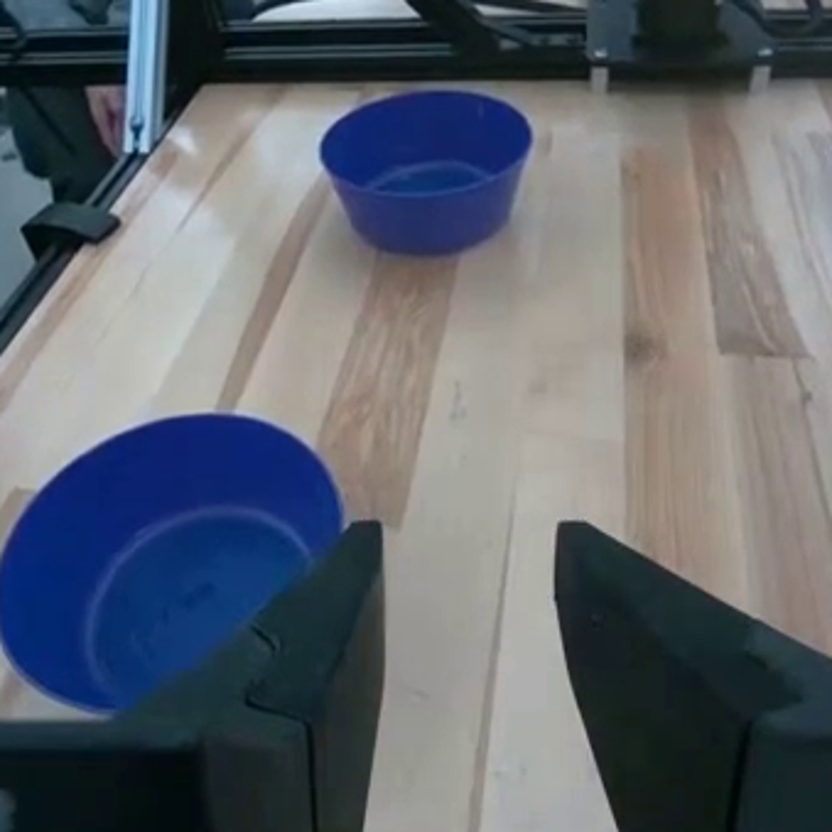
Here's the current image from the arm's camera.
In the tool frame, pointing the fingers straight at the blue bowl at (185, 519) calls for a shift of 95 millimeters left and 99 millimeters down.
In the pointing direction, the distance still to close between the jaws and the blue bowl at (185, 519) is 191 millimeters.
